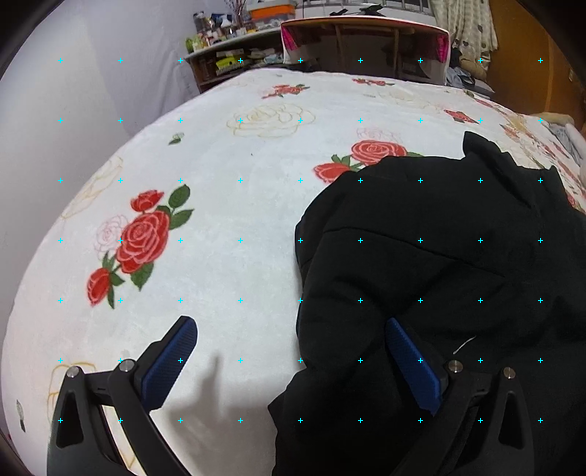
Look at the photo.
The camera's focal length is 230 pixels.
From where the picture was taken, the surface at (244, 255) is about 8 inches away.
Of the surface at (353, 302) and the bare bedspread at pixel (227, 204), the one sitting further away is the bare bedspread at pixel (227, 204).
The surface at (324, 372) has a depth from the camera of 4 inches.
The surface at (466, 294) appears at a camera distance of 4 inches.
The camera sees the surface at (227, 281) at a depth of 7 inches.
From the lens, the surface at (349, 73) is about 43 inches away.
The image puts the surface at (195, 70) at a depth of 43 inches.
